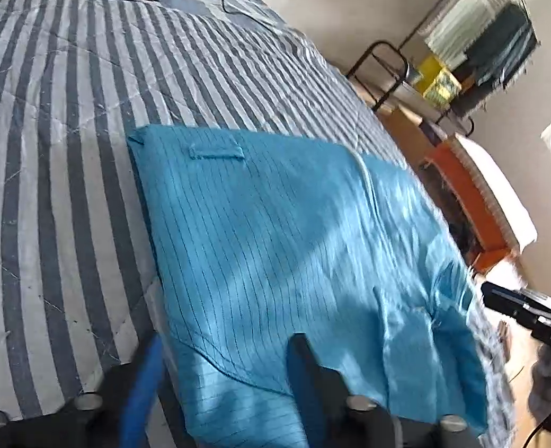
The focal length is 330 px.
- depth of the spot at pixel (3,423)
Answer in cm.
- 5.1cm
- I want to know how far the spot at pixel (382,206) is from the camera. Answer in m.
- 0.313m
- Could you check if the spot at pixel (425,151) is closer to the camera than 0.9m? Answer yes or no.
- no
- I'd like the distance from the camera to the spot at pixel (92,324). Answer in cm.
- 14.0cm
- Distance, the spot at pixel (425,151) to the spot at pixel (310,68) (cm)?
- 157.3cm
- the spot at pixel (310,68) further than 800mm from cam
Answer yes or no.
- no
